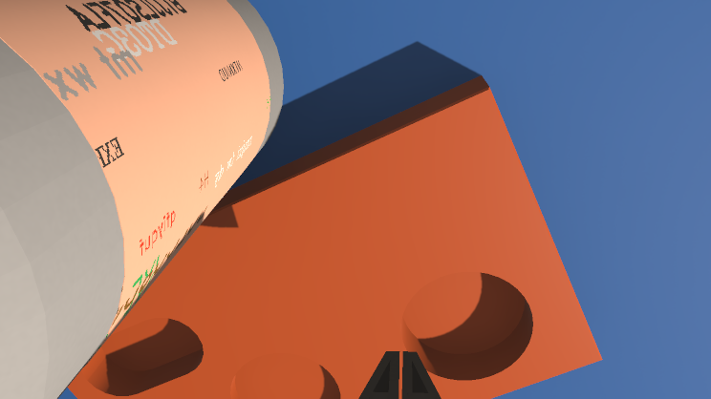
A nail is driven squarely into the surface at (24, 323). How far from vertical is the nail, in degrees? 59
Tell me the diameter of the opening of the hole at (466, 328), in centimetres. 3.8
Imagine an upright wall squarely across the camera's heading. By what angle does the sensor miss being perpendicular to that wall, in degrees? 25
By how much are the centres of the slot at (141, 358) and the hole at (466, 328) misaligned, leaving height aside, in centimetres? 9.7
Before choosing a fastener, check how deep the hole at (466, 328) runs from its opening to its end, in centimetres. 1.2
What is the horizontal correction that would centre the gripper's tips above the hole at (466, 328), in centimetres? 2.6
